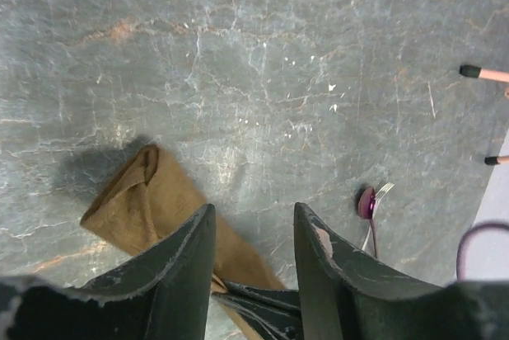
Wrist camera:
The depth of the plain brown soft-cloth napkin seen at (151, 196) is 28.2 cm.
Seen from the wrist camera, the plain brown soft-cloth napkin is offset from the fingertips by 8.2 cm left.
